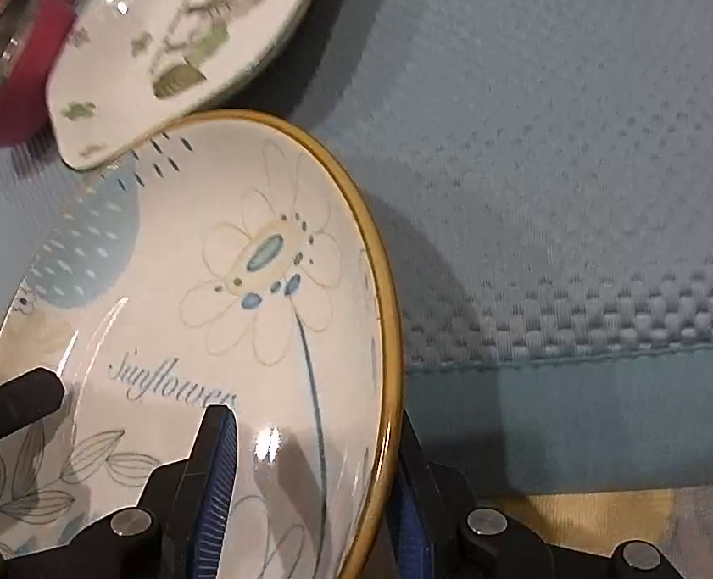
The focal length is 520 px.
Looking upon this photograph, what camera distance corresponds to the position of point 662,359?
121 mm

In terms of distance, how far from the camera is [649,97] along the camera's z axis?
5.31 inches

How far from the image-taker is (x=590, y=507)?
4.72 inches

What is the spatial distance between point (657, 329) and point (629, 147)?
0.174ft

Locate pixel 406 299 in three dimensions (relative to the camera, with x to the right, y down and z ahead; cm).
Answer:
(1.5, 0.3, 15.9)

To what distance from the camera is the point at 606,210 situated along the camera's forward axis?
0.14 m

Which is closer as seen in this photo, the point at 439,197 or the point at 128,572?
the point at 128,572

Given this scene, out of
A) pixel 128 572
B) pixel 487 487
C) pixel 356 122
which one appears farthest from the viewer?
pixel 356 122

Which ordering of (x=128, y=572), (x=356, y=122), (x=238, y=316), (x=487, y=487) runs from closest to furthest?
(x=128, y=572), (x=487, y=487), (x=238, y=316), (x=356, y=122)

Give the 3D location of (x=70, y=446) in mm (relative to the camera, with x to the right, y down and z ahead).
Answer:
(-109, 62, 174)

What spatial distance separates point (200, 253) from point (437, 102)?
0.314 feet

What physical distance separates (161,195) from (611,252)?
14.9 cm

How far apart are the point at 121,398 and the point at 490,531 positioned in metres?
0.14

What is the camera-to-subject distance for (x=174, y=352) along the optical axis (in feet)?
0.55

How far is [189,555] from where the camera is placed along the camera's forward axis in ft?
0.23

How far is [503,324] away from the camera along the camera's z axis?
0.470 feet

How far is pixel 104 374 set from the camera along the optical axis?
181 mm

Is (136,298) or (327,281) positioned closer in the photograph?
(327,281)

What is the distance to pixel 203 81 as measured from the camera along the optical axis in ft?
0.72

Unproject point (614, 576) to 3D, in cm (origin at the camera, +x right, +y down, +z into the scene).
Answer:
(4.2, 4.5, 6.7)

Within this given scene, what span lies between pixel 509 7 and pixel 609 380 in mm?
130

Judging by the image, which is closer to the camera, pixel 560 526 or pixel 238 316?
pixel 560 526

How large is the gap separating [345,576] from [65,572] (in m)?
0.05
